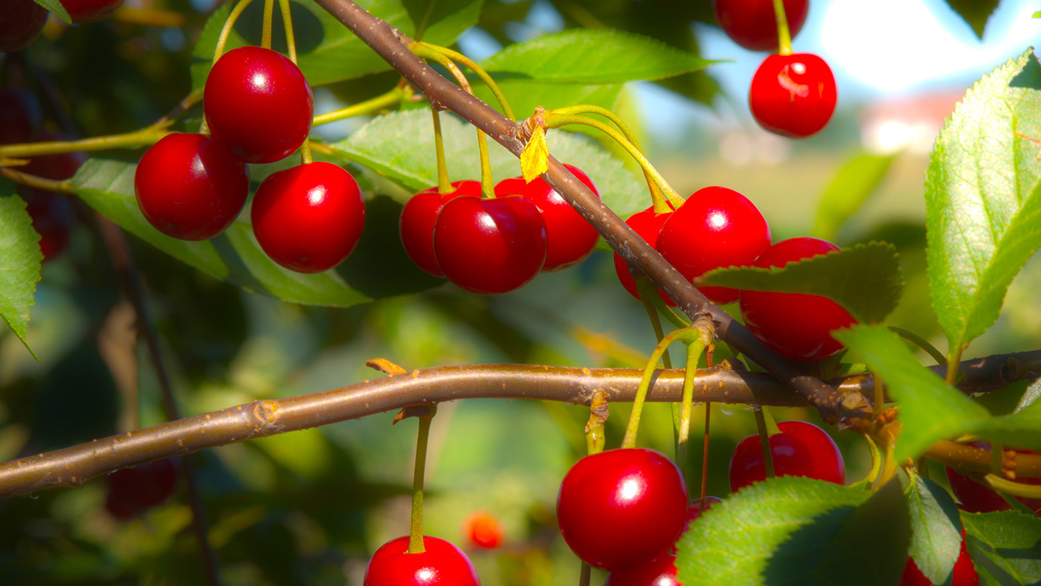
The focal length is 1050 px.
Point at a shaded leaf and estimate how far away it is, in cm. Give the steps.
Position in the image: (828, 278)
Edges: (695, 278), (900, 280)
Size in pixels = √((900 - 695)² + (280 - 278)²) = 205 px
Physical size ≈ 3.0 cm
Depth = focal length × physical size / size in pixels = 1050 × 3.0 / 205 = 15.4 cm
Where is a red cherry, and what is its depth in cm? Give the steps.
Position in the image: (623, 507)
Edges: (559, 528), (683, 486)
Size in pixels = √((683 - 559)² + (528 - 486)²) = 131 px
Physical size ≈ 2.0 cm
Depth = focal length × physical size / size in pixels = 1050 × 2.0 / 131 = 16.0 cm
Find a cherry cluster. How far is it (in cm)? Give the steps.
Position in the image: (741, 245)
Edges: (647, 209), (841, 345)
Size in pixels = √((841 - 647)² + (345 - 209)²) = 237 px
Physical size ≈ 4.2 cm
Depth = focal length × physical size / size in pixels = 1050 × 4.2 / 237 = 18.6 cm
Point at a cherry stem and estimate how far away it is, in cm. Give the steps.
Position in the image: (420, 482)
Edges: (414, 553), (429, 405)
Size in pixels = √((429 - 414)² + (553 - 405)²) = 149 px
Physical size ≈ 2.6 cm
Depth = focal length × physical size / size in pixels = 1050 × 2.6 / 149 = 18.3 cm
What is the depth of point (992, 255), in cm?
17.1
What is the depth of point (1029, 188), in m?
0.173
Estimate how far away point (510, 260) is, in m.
0.191
